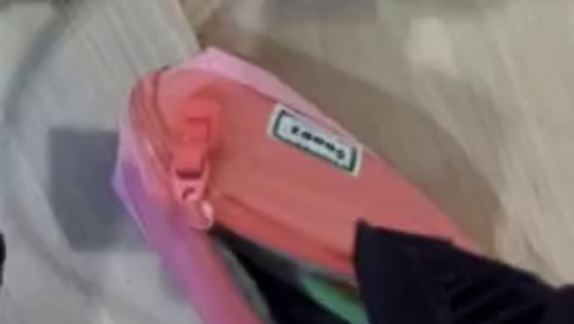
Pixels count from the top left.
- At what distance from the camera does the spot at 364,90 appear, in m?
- Approx. 0.325m.
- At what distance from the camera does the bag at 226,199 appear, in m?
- Approx. 0.240m.
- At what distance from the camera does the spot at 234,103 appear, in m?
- Approx. 0.281m.
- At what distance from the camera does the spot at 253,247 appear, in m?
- Approx. 0.257m.
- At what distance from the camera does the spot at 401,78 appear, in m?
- Approx. 0.324m.
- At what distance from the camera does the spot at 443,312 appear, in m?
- Approx. 0.151m.
